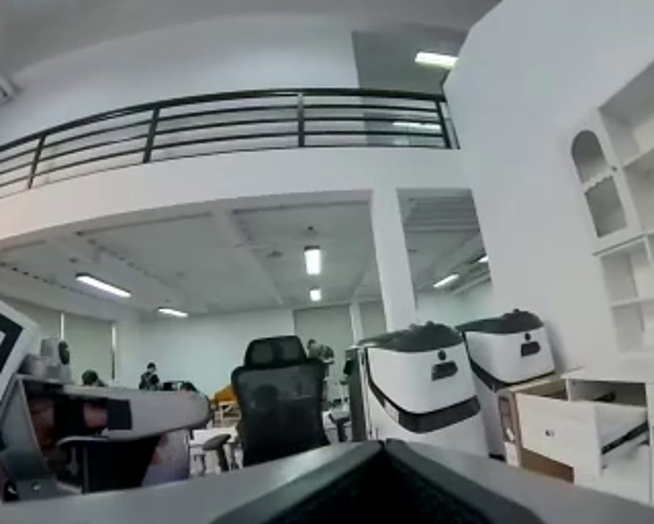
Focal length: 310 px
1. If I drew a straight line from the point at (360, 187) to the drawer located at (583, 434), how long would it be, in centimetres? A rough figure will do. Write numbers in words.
Two hundred thirty-seven centimetres.
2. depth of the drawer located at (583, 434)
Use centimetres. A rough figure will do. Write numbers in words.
Fifty-nine centimetres.
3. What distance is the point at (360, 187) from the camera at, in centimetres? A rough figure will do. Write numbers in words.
Two hundred sixty-three centimetres.
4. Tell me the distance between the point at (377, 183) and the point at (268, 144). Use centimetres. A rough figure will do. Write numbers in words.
One hundred twelve centimetres.
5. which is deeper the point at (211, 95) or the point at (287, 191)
The point at (211, 95).
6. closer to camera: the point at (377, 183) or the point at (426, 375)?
The point at (426, 375).
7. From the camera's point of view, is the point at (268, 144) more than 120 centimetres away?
Yes.
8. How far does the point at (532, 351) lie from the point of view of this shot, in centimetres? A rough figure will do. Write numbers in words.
One hundred fifty centimetres.
